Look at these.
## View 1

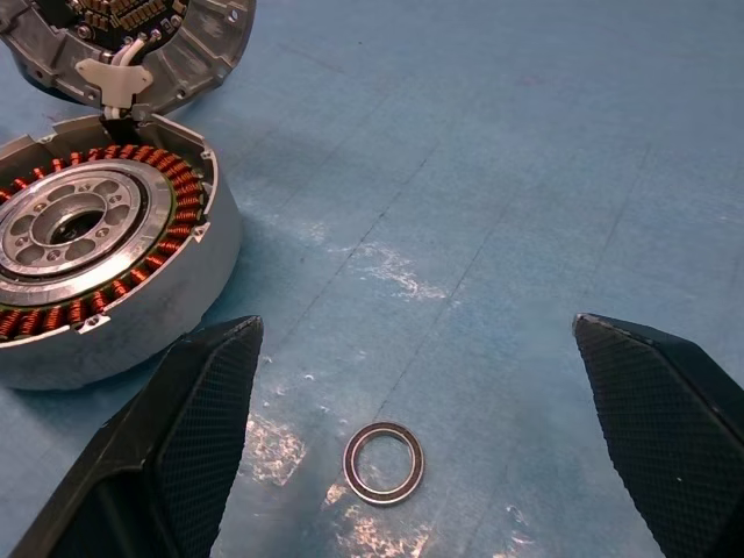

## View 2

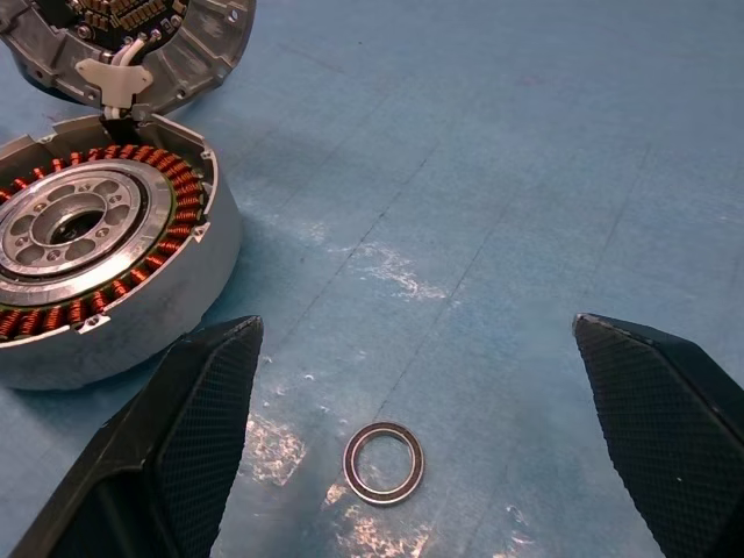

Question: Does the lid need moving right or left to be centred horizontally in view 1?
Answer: Right

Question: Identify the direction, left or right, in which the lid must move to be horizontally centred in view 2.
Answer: Right

